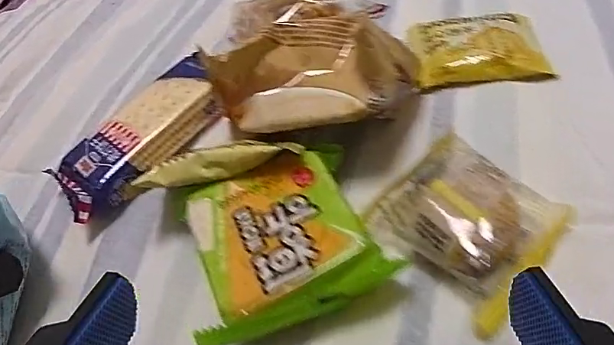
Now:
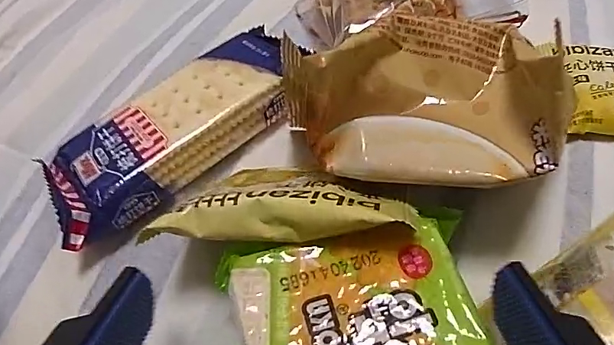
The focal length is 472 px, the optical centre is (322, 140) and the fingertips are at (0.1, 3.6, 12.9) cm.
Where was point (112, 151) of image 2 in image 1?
[102, 152]
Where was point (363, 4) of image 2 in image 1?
[267, 20]
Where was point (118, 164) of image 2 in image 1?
[108, 159]
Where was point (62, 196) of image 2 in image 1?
[69, 190]
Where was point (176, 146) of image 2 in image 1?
[147, 140]
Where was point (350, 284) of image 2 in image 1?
[262, 197]
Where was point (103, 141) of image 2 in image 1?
[95, 147]
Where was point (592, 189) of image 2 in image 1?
[452, 121]
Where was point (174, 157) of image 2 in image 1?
[147, 149]
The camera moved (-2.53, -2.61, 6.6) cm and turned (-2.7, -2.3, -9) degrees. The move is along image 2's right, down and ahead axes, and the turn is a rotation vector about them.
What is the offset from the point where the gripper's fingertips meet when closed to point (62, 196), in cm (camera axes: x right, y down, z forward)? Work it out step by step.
Same point in image 1: (69, 190)
Lens distortion: too large to triangulate
Estimated depth ≈ 15.5 cm
Right of the camera ≈ -9.7 cm
Down from the camera ≈ 2.1 cm
Offset = (right, down, depth) - fingertips = (-9.7, 2.1, 15.5) - (0.1, 3.6, 12.9) = (-9.8, -1.5, 2.6) cm
Would the fingertips close on that exact spot? no
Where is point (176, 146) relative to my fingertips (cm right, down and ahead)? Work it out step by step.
Same point in image 1: (147, 140)
Lens distortion: small
Corrected for the turn = (147, 140) rotated by (2.7, 2.3, 9) degrees = (172, 92)
Shift in y = 92 - 146 = -54 px
Pixels from centre = 92 - 140 = -48 px
Depth = (focal length · move down - pixels from centre · move ahead) / shift = (472 · (-2.61) - (-48) · 6.6) / (-54) = (-1231.92 - (-316.8)) / (-54) = -915.12 / (-54) = 16.9 cm
Right of the camera ≈ -5.4 cm
Down from the camera ≈ 0.2 cm
Offset = (right, down, depth) - fingertips = (-5.4, 0.2, 16.9) - (0.1, 3.6, 12.9) = (-5.5, -3.4, 4.0) cm
Would the fingertips close on that exact spot? no
